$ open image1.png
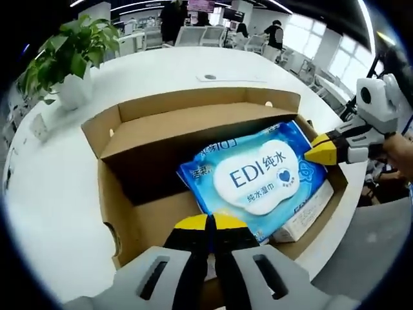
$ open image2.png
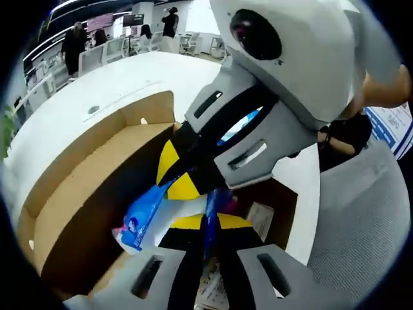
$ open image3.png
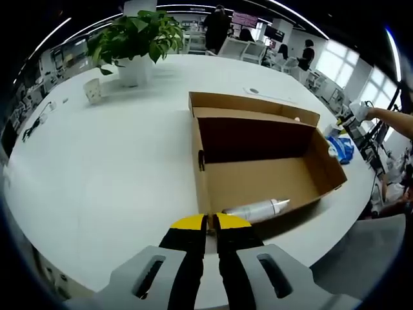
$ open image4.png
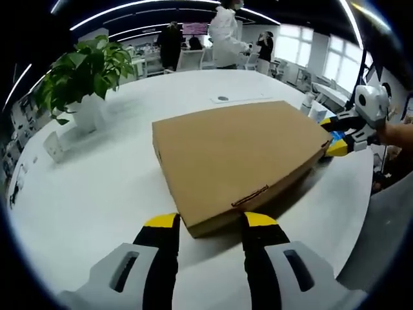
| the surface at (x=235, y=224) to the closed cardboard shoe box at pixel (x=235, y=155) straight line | 4 inches. |
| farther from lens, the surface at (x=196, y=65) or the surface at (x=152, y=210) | The surface at (x=196, y=65). |
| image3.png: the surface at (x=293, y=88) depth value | 28 inches. |
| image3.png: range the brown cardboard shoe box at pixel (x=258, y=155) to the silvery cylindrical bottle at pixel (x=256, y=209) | 5 inches. |
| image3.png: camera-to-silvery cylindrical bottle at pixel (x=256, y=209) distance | 7 inches. |
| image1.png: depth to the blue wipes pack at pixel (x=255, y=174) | 5 inches. |
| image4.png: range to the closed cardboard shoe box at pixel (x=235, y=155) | 5 inches. |
